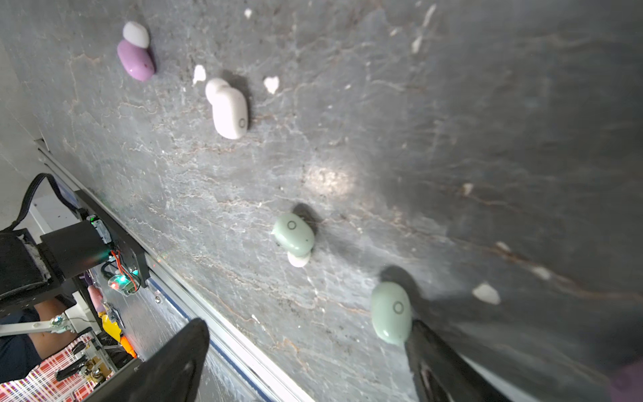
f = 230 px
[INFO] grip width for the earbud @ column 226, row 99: 1.6 centimetres.
